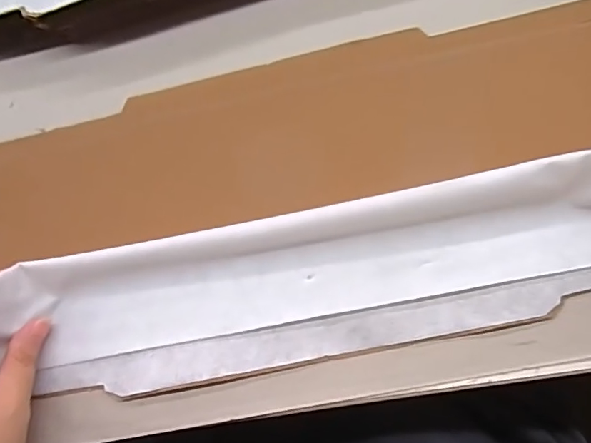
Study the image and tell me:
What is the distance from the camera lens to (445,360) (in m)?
0.295

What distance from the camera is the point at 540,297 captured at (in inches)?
11.46

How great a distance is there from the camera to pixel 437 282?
30.2 cm

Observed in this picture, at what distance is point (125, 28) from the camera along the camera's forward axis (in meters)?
0.351

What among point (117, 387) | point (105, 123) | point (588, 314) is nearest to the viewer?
point (588, 314)

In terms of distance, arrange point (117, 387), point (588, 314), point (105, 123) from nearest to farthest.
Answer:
point (588, 314) < point (117, 387) < point (105, 123)

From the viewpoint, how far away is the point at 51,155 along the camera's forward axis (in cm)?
35.1

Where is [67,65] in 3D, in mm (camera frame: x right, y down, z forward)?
(-153, -101, 363)

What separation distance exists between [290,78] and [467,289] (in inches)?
7.14

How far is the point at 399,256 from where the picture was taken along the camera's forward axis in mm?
307

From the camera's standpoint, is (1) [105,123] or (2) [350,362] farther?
(1) [105,123]

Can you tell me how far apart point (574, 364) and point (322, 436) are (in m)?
0.206

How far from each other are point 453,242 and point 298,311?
0.105m

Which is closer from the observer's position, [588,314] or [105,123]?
[588,314]

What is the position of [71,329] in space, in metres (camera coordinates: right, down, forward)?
(-0.146, 0.074, 0.329)

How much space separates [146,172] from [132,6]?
104mm

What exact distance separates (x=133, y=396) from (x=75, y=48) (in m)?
0.237

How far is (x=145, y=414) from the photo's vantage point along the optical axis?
1.035ft

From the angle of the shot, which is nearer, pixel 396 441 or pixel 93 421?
pixel 93 421

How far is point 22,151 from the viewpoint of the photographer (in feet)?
1.155

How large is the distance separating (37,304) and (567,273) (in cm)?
33.3

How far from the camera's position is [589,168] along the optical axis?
27.9 cm

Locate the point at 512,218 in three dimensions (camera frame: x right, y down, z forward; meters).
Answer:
(0.131, 0.000, 0.296)
